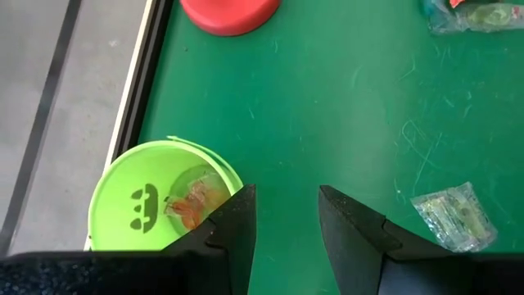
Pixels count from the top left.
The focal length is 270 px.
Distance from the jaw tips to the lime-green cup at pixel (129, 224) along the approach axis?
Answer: Projected onto the approach axis, the distance from the fingertips to the lime-green cup at pixel (129, 224) comes to 148 millimetres.
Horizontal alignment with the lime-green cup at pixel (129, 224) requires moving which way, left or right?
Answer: To center on the lime-green cup at pixel (129, 224), the arm must translate left.
